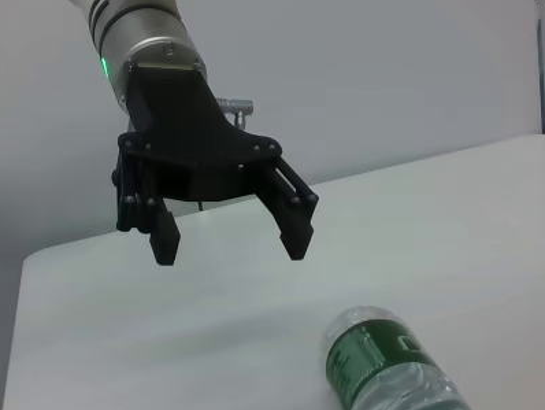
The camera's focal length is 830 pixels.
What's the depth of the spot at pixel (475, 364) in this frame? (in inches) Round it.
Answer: 21 in.
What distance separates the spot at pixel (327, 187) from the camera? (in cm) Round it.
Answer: 92 cm.
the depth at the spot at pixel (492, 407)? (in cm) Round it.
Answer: 50 cm.
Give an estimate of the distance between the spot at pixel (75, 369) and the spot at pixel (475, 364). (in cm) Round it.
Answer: 29 cm.
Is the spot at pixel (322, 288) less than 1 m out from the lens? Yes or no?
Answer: Yes.
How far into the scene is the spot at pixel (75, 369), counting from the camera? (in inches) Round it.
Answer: 24 in.
